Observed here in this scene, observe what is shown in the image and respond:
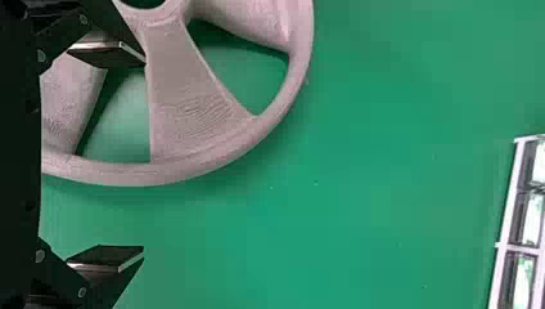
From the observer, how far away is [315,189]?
30.5 cm

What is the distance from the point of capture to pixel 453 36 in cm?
39.7

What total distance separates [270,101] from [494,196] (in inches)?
13.65

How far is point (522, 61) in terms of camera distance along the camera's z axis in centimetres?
43.7

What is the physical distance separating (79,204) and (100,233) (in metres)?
0.031

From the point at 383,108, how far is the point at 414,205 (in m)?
0.126

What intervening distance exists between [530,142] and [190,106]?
0.464 metres

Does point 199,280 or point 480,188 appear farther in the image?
point 480,188

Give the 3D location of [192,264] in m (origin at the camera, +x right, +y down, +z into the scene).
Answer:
(-0.076, 0.100, 0.257)

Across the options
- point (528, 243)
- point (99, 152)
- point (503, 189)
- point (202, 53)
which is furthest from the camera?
point (503, 189)

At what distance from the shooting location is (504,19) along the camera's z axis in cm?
43.6

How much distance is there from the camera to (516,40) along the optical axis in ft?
1.439

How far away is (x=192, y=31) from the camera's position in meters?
0.276

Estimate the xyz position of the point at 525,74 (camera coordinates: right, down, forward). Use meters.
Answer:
(0.398, -0.132, 0.436)

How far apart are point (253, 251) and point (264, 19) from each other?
0.229 meters

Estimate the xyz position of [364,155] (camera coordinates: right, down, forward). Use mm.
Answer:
(107, -2, 329)

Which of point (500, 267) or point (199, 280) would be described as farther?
point (500, 267)

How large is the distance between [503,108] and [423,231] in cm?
23.9

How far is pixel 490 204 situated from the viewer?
38.2 cm

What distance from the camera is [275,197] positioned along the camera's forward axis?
0.288 metres

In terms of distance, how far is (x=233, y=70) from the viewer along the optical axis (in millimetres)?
283

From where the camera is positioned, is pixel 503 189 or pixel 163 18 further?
pixel 503 189

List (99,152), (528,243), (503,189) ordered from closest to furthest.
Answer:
(99,152) → (528,243) → (503,189)
